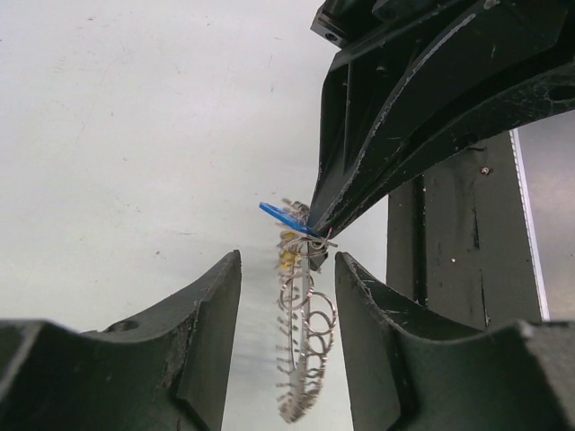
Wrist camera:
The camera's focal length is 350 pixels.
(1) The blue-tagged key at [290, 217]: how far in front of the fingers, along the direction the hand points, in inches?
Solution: 1.5
